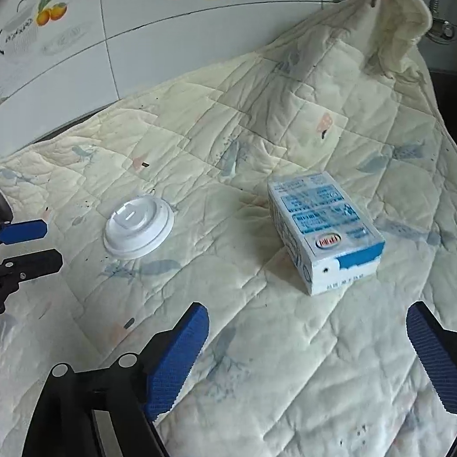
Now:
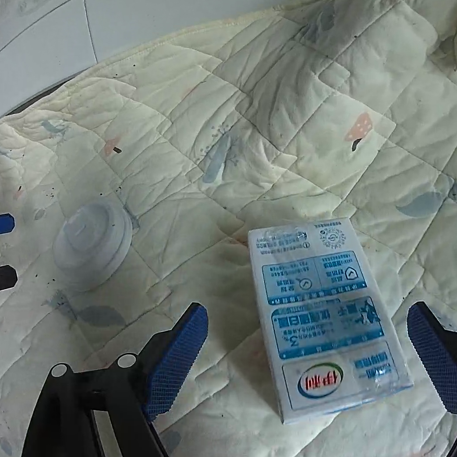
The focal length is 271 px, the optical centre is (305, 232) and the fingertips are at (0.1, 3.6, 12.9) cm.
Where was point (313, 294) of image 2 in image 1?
[314, 205]
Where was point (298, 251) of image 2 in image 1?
[300, 188]
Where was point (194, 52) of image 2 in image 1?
[202, 87]
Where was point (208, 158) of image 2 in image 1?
[223, 159]
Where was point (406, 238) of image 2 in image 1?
[368, 186]
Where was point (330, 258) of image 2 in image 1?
[319, 189]
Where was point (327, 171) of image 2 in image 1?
[308, 156]
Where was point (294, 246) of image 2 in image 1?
[297, 186]
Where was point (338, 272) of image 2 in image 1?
[326, 194]
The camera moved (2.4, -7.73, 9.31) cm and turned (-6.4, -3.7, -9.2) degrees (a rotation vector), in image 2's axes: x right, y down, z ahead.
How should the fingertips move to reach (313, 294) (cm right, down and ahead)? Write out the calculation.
Same point in image 1: (314, 205)
Lens distortion: small
With the camera's turn undone = (314, 205) rotated by (6.4, 3.7, 9.2) degrees = (339, 177)
Parallax in y = 177 - 294 = -117 px
Pixels from centre = 177 - 232 = -55 px
Depth = (focal length * move down - pixels from centre * move ahead) / parallax = (271 * (-7.73) - (-55) * 9.31) / (-117) = (-2094.83 - (-512.05)) / (-117) = -1582.78 / (-117) = 13.5 cm
Right of the camera = (x - centre x) * depth / focal length = (313 - 305) * 13.5 / 271 = 0.4 cm
Down from the camera = (y - centre y) * depth / focal length = (294 - 232) * 13.5 / 271 = 3.1 cm
From the fingertips = (right, down, depth) - fingertips = (0.4, 3.1, 13.5) - (0.1, 3.6, 12.9) = (0.3, -0.5, 0.6) cm
Between the fingers? maybe
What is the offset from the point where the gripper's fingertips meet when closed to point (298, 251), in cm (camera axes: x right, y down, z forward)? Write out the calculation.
Same point in image 1: (300, 188)
Lens distortion: small
With the camera's turn undone = (300, 188) rotated by (6.4, 3.7, 9.2) degrees = (327, 157)
Parallax in y = 157 - 251 = -94 px
Pixels from centre = 157 - 232 = -75 px
Depth = (focal length * move down - pixels from centre * move ahead) / parallax = (271 * (-7.73) - (-75) * 9.31) / (-94) = (-2094.83 - (-698.25)) / (-94) = -1396.58 / (-94) = 14.9 cm
Right of the camera = (x - centre x) * depth / focal length = (298 - 305) * 14.9 / 271 = -0.4 cm
Down from the camera = (y - centre y) * depth / focal length = (251 - 232) * 14.9 / 271 = 1.0 cm
From the fingertips = (right, down, depth) - fingertips = (-0.4, 1.0, 14.9) - (0.1, 3.6, 12.9) = (-0.5, -2.6, 2.0) cm
Between the fingers? no
